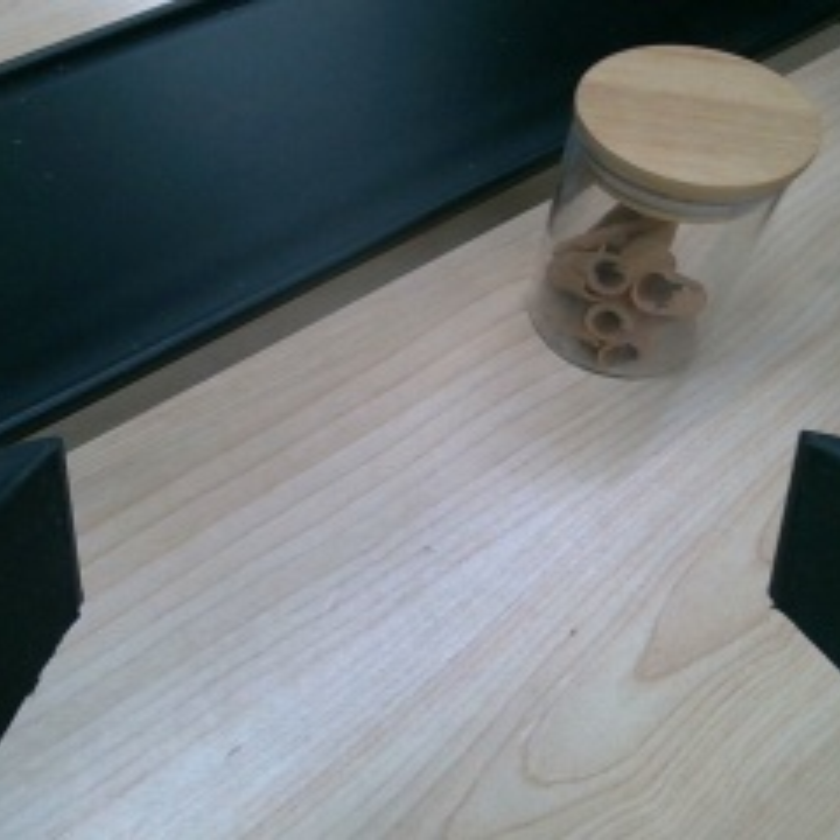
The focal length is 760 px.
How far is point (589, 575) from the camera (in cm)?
21.4
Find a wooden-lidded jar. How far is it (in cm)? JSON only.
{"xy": [694, 131], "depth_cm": 19.6}
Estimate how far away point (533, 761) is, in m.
0.185
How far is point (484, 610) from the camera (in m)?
0.207
